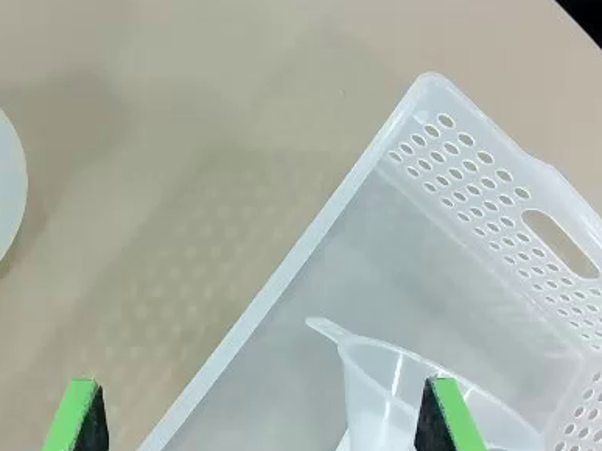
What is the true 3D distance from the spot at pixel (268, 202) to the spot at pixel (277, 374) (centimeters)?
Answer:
Approximately 8.2 centimeters.
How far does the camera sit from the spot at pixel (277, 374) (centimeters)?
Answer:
Somewhere near 26.2 centimeters.
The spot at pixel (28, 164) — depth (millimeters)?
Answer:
The camera is 244 millimeters from the spot at pixel (28, 164).
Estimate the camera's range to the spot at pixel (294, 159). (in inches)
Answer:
That's 11.0 inches.
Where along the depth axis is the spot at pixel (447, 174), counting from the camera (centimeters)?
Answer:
It's roughly 27.1 centimeters from the lens.
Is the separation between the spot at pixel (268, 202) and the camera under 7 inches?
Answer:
No
